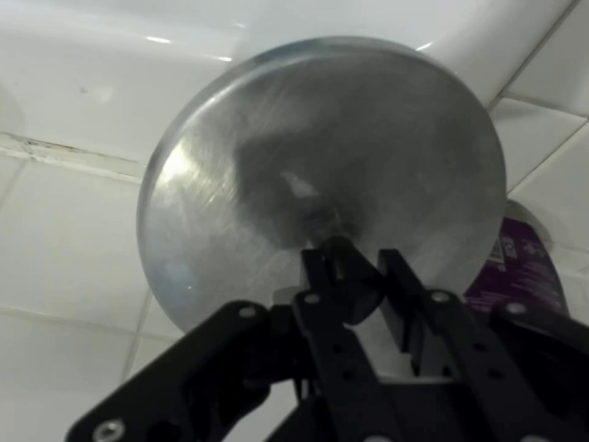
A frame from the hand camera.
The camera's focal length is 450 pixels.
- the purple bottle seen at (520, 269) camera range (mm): 281
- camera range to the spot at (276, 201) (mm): 167
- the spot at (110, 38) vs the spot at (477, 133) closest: spot at (477, 133)
